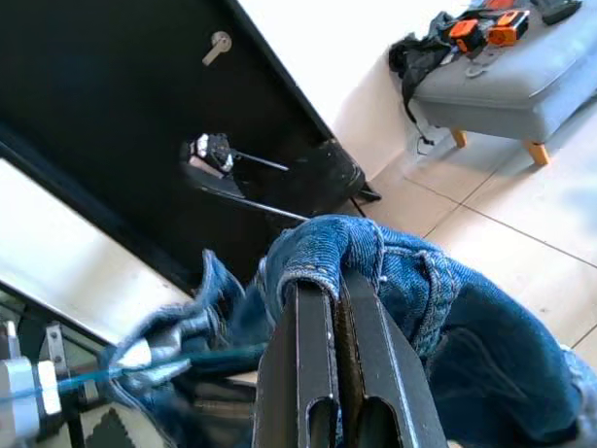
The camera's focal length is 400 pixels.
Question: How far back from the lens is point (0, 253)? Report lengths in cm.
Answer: around 117.2 cm

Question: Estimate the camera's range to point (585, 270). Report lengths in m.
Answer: around 0.929 m

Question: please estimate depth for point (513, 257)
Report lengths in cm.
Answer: around 105.0 cm

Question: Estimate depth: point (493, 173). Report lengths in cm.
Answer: around 127.7 cm

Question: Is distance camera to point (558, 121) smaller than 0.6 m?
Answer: no

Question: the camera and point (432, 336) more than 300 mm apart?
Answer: no

